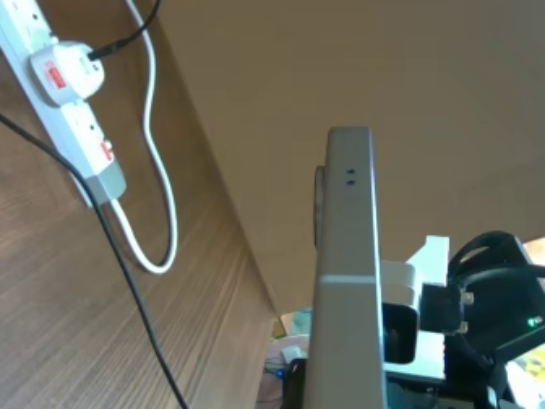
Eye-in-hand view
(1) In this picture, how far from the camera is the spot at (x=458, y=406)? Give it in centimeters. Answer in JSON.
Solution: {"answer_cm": 23.2}
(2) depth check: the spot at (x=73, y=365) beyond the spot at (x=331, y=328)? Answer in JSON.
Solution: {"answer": true}
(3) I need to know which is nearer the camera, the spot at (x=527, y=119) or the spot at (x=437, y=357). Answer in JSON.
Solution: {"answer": "spot at (x=437, y=357)"}
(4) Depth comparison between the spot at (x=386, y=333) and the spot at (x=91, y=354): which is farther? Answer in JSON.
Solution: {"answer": "spot at (x=91, y=354)"}
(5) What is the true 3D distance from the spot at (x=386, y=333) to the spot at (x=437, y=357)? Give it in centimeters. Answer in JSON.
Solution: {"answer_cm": 4.7}
